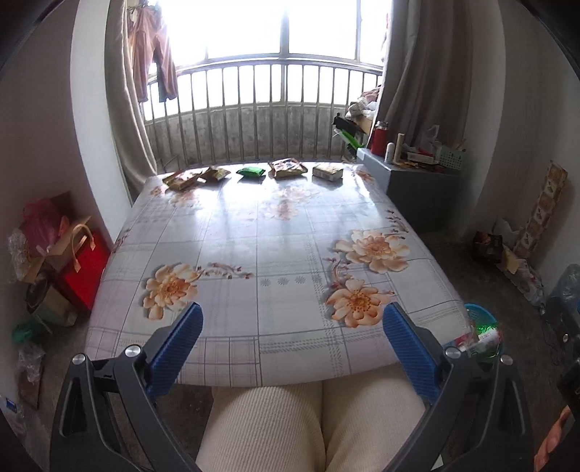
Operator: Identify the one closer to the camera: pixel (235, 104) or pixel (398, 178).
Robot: Pixel (398, 178)
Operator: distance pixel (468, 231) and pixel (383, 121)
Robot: Around 0.874 m
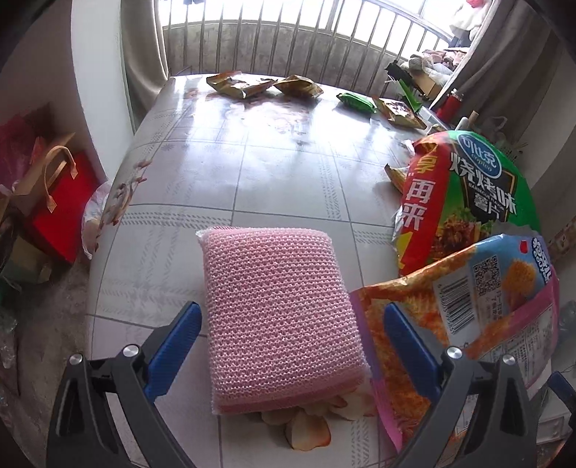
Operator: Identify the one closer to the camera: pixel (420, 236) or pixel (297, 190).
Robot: Pixel (420, 236)
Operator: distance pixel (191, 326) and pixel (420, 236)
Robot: Around 0.159 m
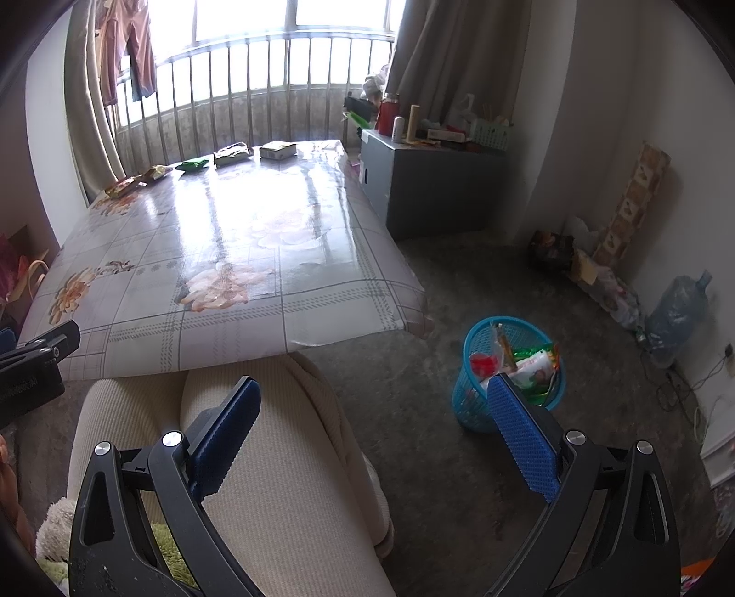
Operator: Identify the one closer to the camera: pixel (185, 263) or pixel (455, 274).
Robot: Pixel (185, 263)
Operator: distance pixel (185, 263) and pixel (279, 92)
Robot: Around 2.033 m
